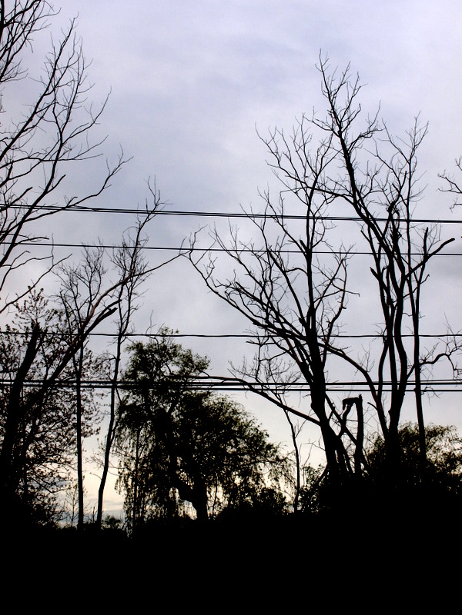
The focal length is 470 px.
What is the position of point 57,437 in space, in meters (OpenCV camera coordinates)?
(-7.73, 5.81, 20.86)

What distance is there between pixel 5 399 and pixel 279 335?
13.2 meters

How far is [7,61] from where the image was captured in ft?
17.1

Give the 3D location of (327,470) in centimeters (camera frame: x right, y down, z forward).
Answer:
(243, 409, 1177)

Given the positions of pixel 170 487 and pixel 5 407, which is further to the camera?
pixel 170 487

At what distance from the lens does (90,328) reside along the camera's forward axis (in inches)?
287

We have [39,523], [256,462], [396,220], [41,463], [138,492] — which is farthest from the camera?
[256,462]

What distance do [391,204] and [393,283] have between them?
2262 millimetres

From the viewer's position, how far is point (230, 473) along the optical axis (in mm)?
29125

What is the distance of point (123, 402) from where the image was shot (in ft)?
84.2

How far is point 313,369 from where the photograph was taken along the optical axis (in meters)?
12.9

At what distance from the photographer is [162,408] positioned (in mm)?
27344

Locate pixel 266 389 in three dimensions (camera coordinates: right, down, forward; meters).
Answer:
(1.03, 2.36, 13.49)

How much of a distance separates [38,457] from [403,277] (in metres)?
16.1

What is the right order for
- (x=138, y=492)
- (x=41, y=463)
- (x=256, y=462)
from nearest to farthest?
(x=41, y=463), (x=138, y=492), (x=256, y=462)

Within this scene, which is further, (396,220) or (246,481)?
(246,481)

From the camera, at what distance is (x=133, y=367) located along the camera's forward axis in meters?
28.7

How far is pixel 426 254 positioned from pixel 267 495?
12.1 metres

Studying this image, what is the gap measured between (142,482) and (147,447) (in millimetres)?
1947

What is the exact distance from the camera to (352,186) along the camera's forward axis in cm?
1326

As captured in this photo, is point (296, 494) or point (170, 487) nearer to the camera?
point (296, 494)

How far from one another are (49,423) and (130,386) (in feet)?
32.4

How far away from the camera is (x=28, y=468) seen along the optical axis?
1853cm
